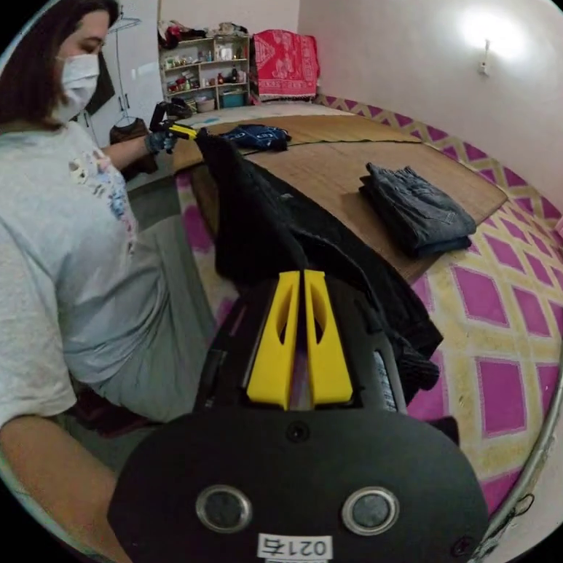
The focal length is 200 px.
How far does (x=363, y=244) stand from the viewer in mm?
487

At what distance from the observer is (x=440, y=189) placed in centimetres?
75.5

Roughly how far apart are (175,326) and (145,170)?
2.646m

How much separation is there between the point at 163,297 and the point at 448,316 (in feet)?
2.496

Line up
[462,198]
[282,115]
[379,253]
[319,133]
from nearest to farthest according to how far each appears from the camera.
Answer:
[379,253], [462,198], [319,133], [282,115]

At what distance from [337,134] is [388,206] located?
103.7 centimetres

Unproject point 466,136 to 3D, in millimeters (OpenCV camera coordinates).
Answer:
(1558, -1251, 1019)

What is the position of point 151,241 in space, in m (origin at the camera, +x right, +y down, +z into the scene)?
(-0.516, -0.151, 0.724)

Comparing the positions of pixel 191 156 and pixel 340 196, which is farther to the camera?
pixel 191 156

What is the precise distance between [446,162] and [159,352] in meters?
2.003

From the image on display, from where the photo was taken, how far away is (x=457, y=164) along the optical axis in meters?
1.109

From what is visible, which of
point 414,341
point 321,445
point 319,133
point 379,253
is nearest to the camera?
point 321,445

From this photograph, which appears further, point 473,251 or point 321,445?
point 473,251

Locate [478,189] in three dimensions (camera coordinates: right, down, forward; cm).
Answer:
(123.9, -58.1, 83.5)

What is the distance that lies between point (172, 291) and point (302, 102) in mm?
3178

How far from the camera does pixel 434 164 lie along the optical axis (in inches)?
38.65

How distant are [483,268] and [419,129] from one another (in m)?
1.849

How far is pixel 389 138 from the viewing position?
1244mm

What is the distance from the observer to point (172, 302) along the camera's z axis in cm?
57.5

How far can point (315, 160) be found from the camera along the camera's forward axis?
2.769 ft

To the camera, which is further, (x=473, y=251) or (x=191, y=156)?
(x=191, y=156)

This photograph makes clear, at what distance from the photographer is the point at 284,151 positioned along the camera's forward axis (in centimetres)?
91.5

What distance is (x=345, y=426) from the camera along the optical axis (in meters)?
0.047
